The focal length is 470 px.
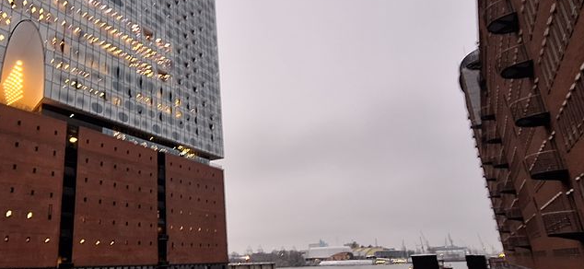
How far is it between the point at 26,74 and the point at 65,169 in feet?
39.8

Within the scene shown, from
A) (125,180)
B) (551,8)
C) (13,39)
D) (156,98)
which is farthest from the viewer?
(156,98)

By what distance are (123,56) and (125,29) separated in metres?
4.79

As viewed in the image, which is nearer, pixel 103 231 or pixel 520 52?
pixel 520 52

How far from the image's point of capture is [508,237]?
7651 centimetres

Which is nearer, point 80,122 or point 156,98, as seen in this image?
point 80,122

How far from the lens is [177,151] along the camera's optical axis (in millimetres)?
72809

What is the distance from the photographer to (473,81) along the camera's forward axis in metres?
62.5

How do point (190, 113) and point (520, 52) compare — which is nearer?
point (520, 52)

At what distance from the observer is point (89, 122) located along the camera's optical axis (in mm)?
57378

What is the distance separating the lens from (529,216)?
44313mm

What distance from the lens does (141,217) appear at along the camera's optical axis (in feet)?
195

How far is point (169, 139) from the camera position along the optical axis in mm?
69338

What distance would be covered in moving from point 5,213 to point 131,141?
21766 millimetres

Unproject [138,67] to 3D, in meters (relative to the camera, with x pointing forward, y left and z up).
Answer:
(65.96, 22.79, 9.73)

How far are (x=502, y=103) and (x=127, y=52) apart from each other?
155 ft

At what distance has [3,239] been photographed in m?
40.5

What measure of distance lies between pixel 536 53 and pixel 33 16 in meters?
49.2

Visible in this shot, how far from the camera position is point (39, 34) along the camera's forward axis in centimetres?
4973

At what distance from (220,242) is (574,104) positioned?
62.2 meters

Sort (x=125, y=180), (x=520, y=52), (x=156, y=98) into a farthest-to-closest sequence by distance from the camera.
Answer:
(x=156, y=98), (x=125, y=180), (x=520, y=52)

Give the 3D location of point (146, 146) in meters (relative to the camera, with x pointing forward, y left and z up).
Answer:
(63.58, 20.66, -1.68)

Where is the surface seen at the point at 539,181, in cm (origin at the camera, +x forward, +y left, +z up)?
(3451, -1504, -281)
